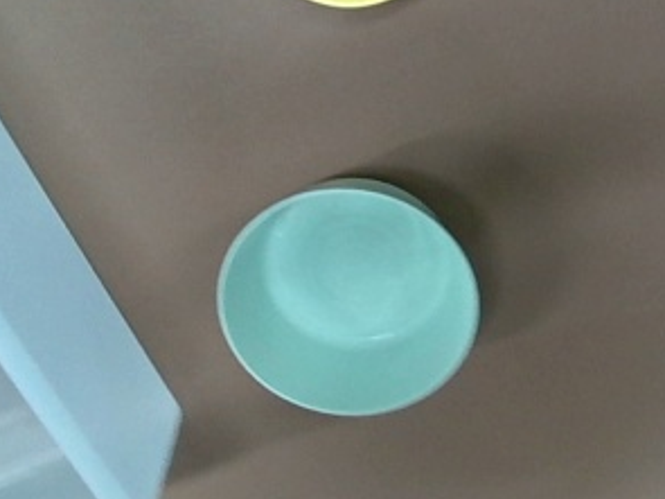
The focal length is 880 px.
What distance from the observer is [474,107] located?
1.342ft

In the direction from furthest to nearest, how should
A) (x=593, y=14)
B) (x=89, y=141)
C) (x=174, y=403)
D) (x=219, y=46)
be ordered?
1. (x=174, y=403)
2. (x=89, y=141)
3. (x=219, y=46)
4. (x=593, y=14)

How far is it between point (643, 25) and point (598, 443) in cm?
23.8

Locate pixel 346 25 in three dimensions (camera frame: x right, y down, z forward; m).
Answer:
(0.007, -0.103, 0.400)

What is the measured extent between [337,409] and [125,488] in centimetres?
10.3

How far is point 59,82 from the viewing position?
42.7cm

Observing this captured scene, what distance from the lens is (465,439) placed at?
1.620 ft

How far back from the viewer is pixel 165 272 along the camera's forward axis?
1.530ft

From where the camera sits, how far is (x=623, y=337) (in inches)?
17.88

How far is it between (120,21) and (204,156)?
0.238 feet

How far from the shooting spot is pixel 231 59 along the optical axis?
41.3 centimetres

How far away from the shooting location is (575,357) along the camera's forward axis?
463 mm

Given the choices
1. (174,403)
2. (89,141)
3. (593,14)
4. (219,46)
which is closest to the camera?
(593,14)

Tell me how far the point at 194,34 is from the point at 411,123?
107 millimetres

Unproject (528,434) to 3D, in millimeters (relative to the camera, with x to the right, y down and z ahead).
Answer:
(111, 104, 488)

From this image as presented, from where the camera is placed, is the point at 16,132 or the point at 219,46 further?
the point at 16,132

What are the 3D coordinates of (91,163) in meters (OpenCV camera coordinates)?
(-0.115, -0.042, 0.444)

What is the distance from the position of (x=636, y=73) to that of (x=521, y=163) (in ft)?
0.23

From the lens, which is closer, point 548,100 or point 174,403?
point 548,100

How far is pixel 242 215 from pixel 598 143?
18.0 centimetres

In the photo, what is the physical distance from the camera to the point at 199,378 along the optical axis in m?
0.49

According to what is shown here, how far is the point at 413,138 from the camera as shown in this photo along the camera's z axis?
420mm
